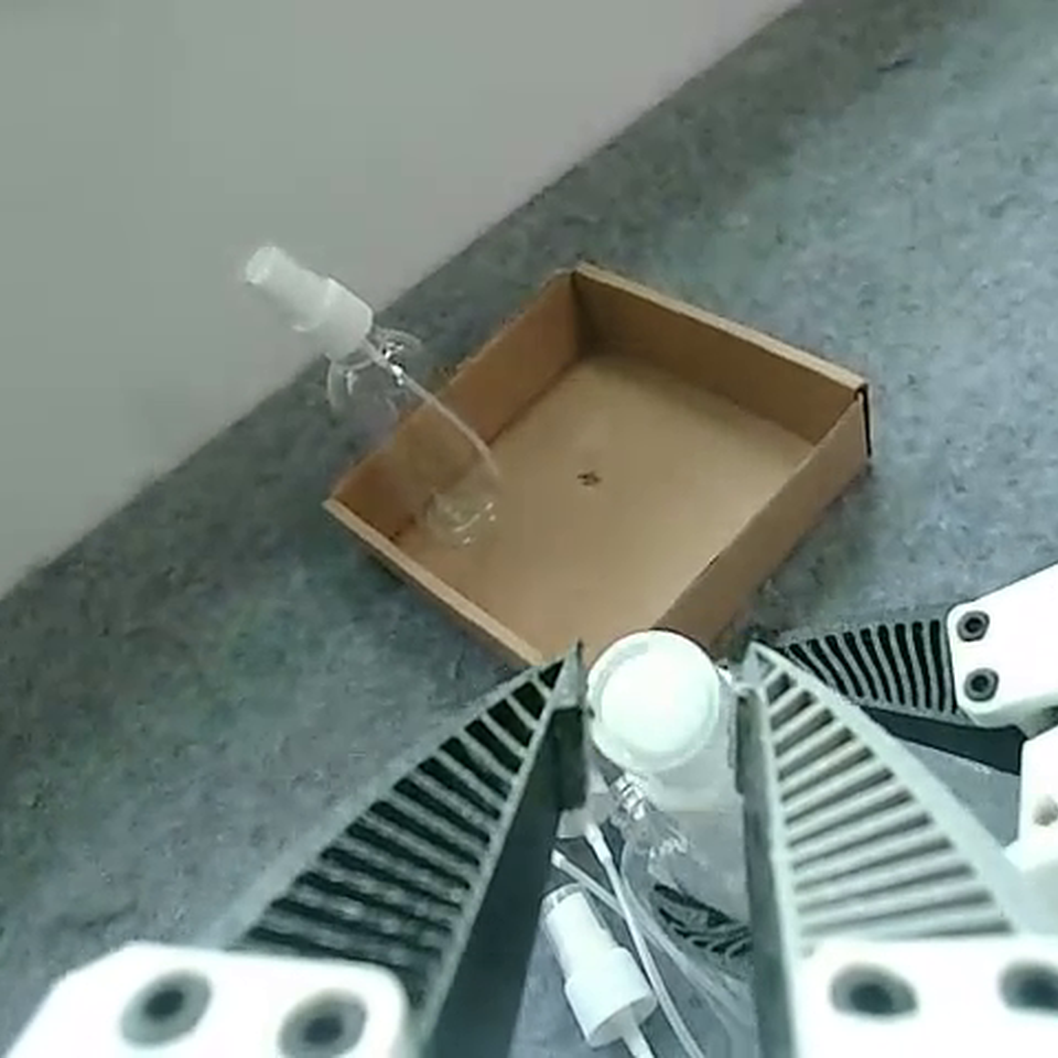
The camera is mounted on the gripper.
1. Width across the white cap seen at 316,303, please. [cm]
1.9
2. Of the two, the bottle seen at 448,474 and the white cap seen at 316,303, which is closest to the camera?
white cap
3. What's the depth of the cardboard box in this frame? [cm]
41.8
